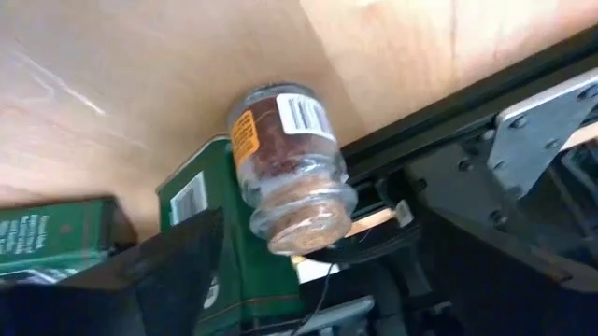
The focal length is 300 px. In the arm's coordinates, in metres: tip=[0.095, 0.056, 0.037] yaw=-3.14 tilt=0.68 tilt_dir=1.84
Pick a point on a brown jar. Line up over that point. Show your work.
Brown jar: at (291, 168)
Where the gripper would land: (326, 219)
Error right in the image ~ -0.010 m
Error up in the image ~ 0.015 m
Image right, in the arm's axes = (cos(yaw), sin(yaw)) = (cos(-3.14), sin(-3.14)) = (-1.000, -0.002)
Image up, in the arm's axes = (-sin(yaw), cos(yaw)) = (0.002, -1.000)
Move = error right * image right + error up * image up = -0.010 * (-1.000, -0.002) + 0.015 * (0.002, -1.000) = (0.010, -0.015) m
Goal = tip + move = (0.095, 0.056) + (0.010, -0.015) = (0.105, 0.041) m
Distance to move = sqrt(0.010**2 + (-0.015)**2) = 0.018 m
Already lined up (within 0.02 m)? 0.018 < 0.02, so yes
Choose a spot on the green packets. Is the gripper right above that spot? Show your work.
Green packets: at (247, 266)
Where the gripper would land: (326, 219)
Error right in the image ~ -0.031 m
Error up in the image ~ -0.010 m
Image right, in the arm's axes = (cos(yaw), sin(yaw)) = (cos(-3.14), sin(-3.14)) = (-1.000, -0.002)
Image up, in the arm's axes = (-sin(yaw), cos(yaw)) = (0.002, -1.000)
Move = error right * image right + error up * image up = -0.031 * (-1.000, -0.002) + (-0.010) * (0.002, -1.000) = (0.031, 0.010) m
Goal = tip + move = (0.095, 0.056) + (0.031, 0.010) = (0.126, 0.066) m
Distance to move = sqrt(0.031**2 + 0.010**2) = 0.033 m
Lined up (within 0.02 m)? 0.033 >= 0.02, so no
